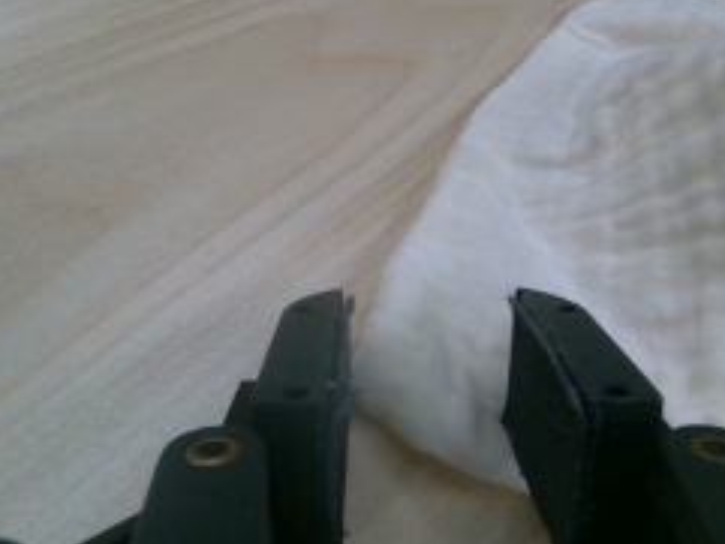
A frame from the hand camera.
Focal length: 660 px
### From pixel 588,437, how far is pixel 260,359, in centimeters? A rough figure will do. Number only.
6

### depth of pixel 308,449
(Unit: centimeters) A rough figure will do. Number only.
7

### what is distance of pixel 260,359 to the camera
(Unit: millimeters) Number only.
113

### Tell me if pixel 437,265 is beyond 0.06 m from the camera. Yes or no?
Yes.

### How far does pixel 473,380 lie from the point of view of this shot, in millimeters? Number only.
98

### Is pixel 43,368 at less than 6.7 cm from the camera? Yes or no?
No.

